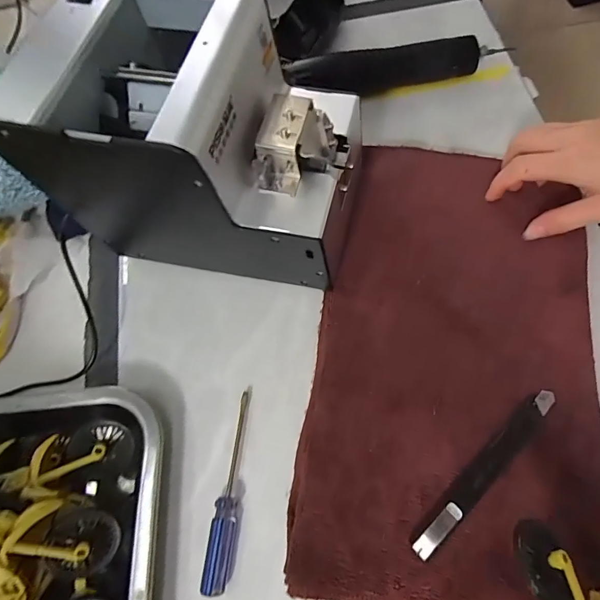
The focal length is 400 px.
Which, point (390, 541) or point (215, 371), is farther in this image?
point (215, 371)

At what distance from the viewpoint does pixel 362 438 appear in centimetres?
25.8

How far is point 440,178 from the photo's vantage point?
1.074 ft

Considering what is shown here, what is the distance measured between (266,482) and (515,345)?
200 mm

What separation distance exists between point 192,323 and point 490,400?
234mm

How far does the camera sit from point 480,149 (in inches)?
13.78

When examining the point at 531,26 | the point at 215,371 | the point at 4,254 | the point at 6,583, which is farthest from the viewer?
the point at 531,26

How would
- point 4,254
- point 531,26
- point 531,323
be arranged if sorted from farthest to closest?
point 531,26
point 4,254
point 531,323

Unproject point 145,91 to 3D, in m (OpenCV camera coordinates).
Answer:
(-0.089, -0.125, 0.258)

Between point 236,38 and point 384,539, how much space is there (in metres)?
0.31

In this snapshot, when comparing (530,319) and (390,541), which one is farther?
(530,319)

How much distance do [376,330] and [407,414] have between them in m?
0.06

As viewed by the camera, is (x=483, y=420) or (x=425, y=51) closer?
(x=483, y=420)

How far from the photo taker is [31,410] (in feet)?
0.98

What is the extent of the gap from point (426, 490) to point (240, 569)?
0.13 metres

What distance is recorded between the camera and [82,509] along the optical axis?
261 millimetres

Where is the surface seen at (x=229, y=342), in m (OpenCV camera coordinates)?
(-0.051, 0.034, 0.323)

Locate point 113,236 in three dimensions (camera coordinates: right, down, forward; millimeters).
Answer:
(-137, -47, 329)

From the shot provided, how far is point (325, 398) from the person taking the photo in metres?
0.27

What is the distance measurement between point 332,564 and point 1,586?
170 mm

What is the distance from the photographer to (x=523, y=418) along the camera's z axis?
0.793ft

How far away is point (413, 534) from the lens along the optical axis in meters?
0.23

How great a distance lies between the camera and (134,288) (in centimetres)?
34.4
